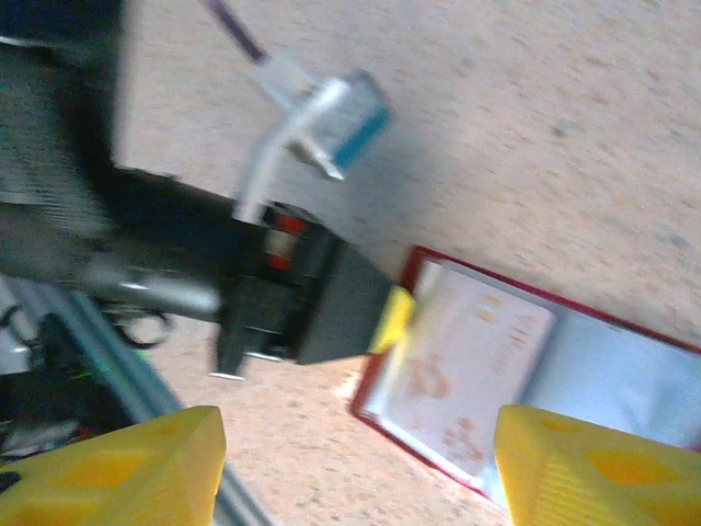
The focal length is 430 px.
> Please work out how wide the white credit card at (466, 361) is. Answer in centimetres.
6.3
